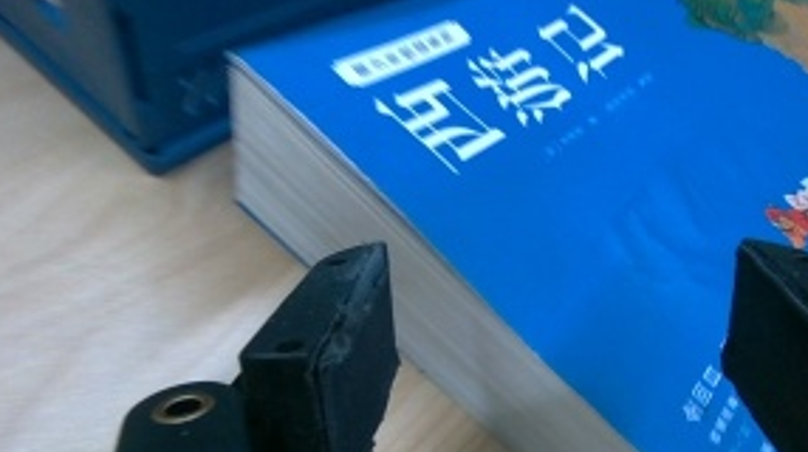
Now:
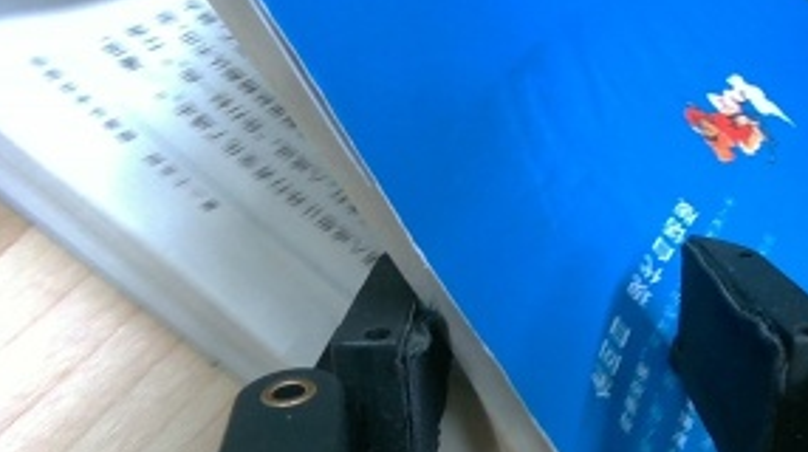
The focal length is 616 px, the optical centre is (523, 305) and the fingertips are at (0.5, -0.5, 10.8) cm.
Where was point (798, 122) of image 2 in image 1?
out of view
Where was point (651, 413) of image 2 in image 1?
[740, 430]
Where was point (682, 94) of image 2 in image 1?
[762, 196]
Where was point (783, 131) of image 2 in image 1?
out of view
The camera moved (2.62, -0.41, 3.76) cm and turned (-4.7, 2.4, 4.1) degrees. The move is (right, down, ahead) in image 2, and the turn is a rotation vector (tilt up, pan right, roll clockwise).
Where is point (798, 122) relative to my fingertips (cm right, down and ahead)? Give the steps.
Same point in image 1: out of view, so can't triangulate
Depth ≈ 16.1 cm
Right of the camera = (x - centre x) × depth / focal length = (798 - 523) × 16.1 / 616 = 7.2 cm
Down from the camera = (y - centre y) × depth / focal length = (122 - 305) × 16.1 / 616 = -4.8 cm
From the fingertips = (right, down, depth) - fingertips = (7.2, -4.8, 16.1) - (0.5, -0.5, 10.8) = (6.7, -4.3, 5.3) cm
Between the fingers? no
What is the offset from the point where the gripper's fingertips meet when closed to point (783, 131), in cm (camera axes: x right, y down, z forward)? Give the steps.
Same point in image 1: out of view, so can't triangulate
Depth ≈ 15.7 cm
Right of the camera = (x - centre x) × depth / focal length = (783 - 523) × 15.7 / 616 = 6.6 cm
Down from the camera = (y - centre y) × depth / focal length = (131 - 305) × 15.7 / 616 = -4.4 cm
From the fingertips = (right, down, depth) - fingertips = (6.6, -4.4, 15.7) - (0.5, -0.5, 10.8) = (6.1, -3.9, 4.9) cm
Between the fingers? no
